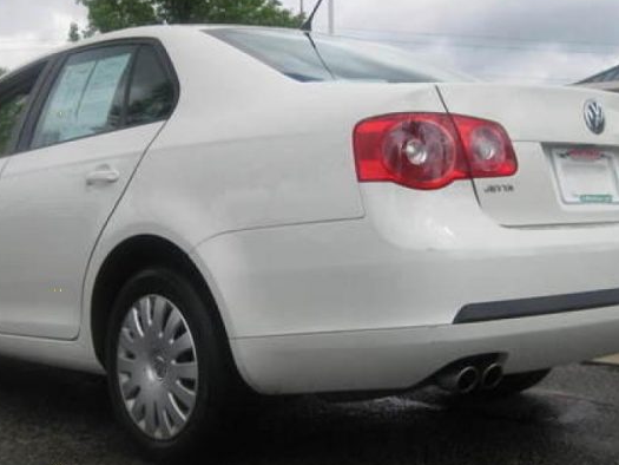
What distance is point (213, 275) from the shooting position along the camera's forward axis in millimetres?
2728

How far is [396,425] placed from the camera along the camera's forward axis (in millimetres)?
3521

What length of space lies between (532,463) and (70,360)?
171cm

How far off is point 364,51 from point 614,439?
5.57 ft

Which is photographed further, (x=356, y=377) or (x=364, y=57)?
(x=364, y=57)

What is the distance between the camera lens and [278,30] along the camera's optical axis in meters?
3.62

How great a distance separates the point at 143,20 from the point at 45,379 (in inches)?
505

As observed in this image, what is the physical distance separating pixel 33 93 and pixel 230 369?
1.83 metres

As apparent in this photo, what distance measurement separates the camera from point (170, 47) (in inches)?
129

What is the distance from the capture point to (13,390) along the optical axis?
4.32m

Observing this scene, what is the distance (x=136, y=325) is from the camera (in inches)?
120

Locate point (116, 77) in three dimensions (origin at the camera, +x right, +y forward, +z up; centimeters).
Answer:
(-75, 349, 60)

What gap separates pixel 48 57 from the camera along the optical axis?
3.98 m

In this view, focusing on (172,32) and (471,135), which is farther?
(172,32)

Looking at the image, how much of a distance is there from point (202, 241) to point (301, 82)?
59cm

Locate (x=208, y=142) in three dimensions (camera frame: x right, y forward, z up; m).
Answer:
(-0.32, 2.87, 0.29)

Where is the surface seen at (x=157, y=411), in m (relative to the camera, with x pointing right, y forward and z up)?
(-0.50, 2.95, -0.58)

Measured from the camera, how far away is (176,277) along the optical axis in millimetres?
2906

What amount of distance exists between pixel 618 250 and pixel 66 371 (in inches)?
125

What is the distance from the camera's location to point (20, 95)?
410cm

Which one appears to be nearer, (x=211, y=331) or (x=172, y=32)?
(x=211, y=331)
